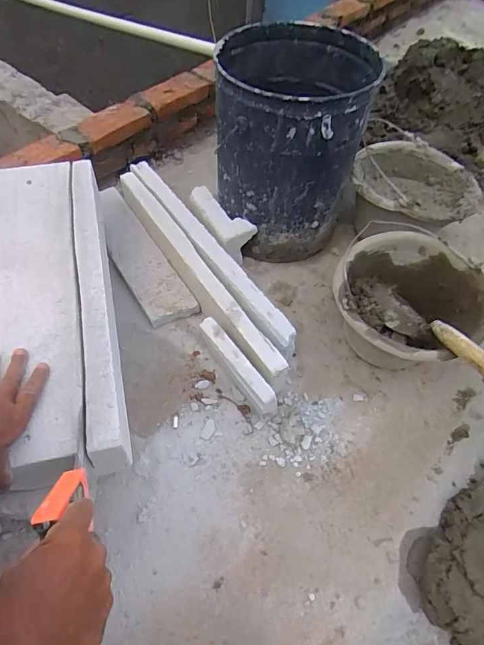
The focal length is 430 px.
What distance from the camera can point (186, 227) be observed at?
2.823 ft

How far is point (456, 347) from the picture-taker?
0.65m

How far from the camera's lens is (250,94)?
0.68 m

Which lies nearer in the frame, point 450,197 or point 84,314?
point 84,314

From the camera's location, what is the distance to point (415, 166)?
976mm

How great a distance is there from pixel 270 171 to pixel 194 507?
1.903ft

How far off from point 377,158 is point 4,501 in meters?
0.95

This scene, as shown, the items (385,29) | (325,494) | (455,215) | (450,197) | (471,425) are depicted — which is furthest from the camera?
(385,29)

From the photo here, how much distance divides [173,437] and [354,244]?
18.16 inches

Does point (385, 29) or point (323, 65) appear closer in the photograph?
point (323, 65)

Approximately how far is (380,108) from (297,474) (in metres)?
1.06

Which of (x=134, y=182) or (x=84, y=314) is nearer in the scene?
(x=84, y=314)

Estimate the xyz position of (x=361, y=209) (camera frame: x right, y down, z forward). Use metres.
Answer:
(0.271, -0.258, 0.999)

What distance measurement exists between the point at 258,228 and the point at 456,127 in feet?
2.62

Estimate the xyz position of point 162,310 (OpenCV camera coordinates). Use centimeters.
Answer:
(-15.8, -2.3, 83.9)

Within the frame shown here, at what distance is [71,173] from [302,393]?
1.932 feet

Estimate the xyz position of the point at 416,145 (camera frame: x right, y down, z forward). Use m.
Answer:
(0.374, -0.381, 0.946)

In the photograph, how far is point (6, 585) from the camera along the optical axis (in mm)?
308

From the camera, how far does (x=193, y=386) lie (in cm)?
77.8

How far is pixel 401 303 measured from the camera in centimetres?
81.4

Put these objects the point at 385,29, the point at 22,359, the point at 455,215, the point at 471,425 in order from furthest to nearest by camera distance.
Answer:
the point at 385,29 > the point at 455,215 > the point at 471,425 > the point at 22,359

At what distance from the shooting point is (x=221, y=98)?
0.74 m

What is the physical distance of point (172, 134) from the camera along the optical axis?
113.4 cm
